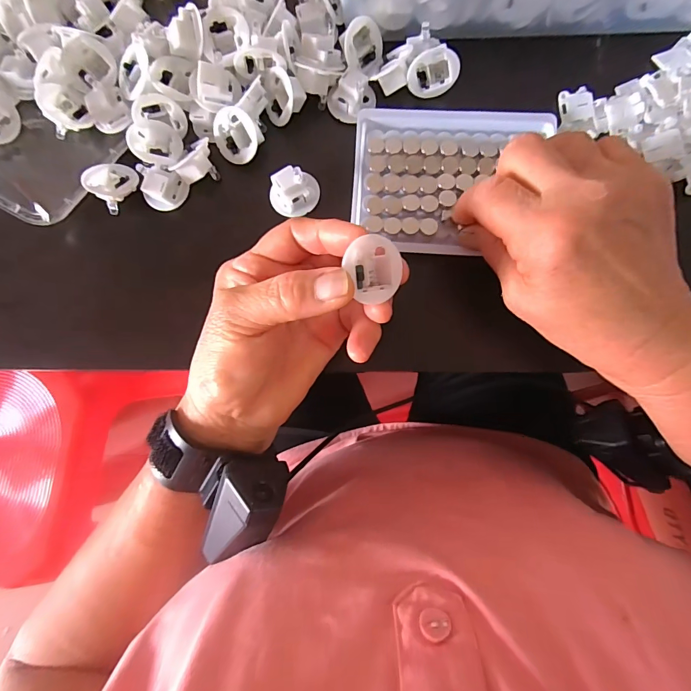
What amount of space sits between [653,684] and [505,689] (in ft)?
0.165

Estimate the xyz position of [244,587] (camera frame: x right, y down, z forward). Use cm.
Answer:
(-4.8, 11.5, 18.8)

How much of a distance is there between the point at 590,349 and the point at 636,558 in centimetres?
9.9

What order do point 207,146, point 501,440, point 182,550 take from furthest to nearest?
point 501,440, point 207,146, point 182,550

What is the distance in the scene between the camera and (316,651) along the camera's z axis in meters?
0.160

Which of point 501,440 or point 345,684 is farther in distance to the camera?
point 501,440

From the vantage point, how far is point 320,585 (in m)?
0.183

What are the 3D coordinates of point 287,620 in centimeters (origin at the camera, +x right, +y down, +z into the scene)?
(-2.5, 11.9, 17.2)

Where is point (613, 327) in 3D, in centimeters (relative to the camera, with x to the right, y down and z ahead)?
(12.1, -0.8, 17.8)

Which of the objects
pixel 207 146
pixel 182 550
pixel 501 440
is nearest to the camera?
pixel 182 550

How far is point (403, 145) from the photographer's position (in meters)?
0.260

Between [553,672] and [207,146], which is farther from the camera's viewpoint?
[207,146]

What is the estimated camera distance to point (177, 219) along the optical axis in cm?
28.3

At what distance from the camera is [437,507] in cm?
23.4

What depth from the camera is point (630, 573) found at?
0.174 m

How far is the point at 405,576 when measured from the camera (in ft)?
0.597

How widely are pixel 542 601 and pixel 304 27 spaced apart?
361 mm

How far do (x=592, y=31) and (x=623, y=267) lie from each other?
0.695 feet

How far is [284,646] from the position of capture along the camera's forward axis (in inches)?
6.42

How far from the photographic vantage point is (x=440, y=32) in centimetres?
27.5

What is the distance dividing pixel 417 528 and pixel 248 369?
0.124 metres

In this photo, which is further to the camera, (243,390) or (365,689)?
(243,390)

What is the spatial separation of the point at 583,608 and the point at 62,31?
1.449 ft
